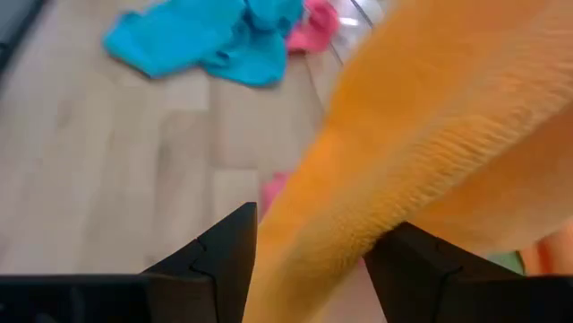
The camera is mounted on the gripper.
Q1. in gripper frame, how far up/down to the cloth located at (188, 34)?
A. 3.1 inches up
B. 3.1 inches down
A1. A

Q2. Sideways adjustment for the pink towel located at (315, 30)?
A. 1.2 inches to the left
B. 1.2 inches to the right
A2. B

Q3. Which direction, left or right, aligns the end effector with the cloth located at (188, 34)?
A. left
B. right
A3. A

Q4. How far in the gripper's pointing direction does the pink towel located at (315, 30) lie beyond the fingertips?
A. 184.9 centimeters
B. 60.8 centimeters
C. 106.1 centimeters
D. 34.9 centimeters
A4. D

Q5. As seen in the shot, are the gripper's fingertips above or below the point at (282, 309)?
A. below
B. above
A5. B

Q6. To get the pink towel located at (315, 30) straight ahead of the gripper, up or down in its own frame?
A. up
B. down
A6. A

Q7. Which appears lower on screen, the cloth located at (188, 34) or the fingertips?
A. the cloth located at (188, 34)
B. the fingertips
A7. B

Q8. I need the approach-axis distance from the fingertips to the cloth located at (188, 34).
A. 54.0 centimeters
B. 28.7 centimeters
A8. B

